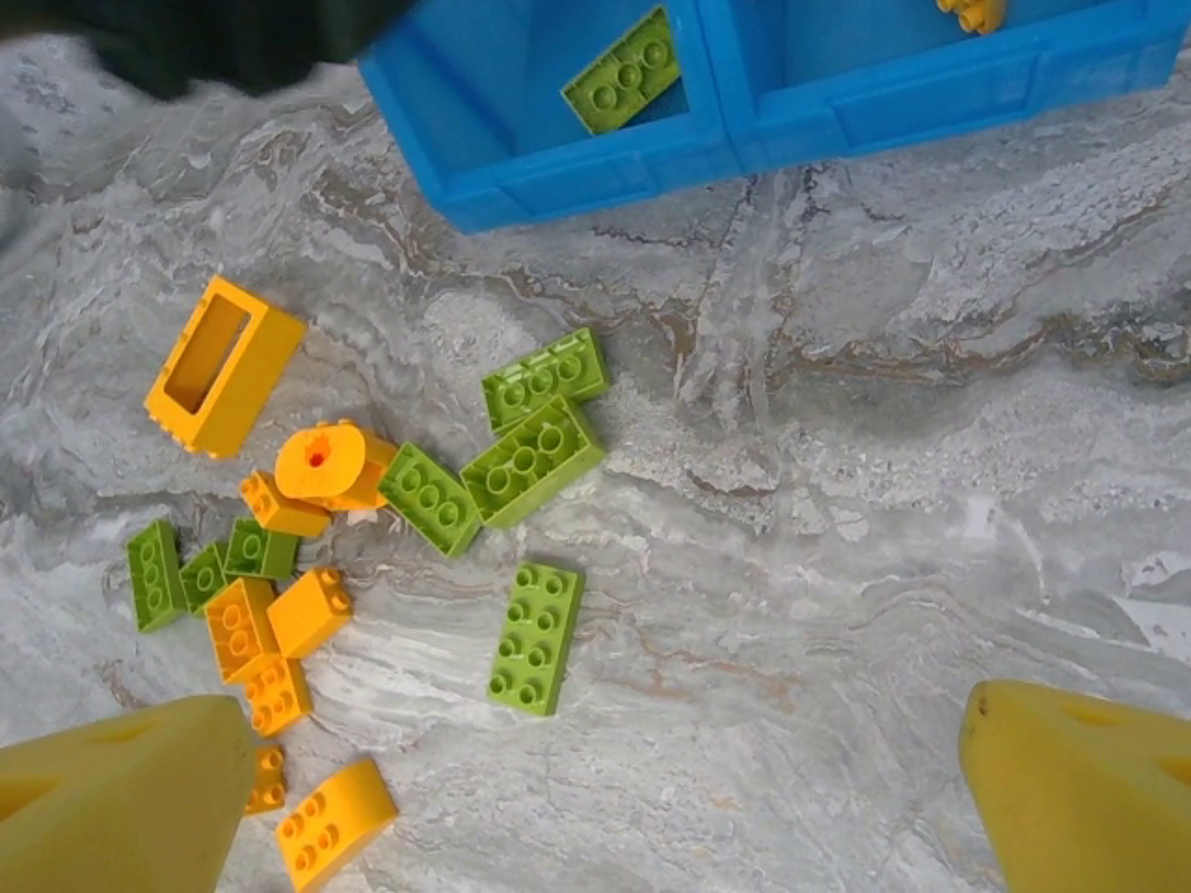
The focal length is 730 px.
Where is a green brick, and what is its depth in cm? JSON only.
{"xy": [624, 71], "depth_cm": 35.9}
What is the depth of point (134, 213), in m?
0.590
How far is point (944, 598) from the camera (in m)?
0.267
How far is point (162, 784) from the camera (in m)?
0.076
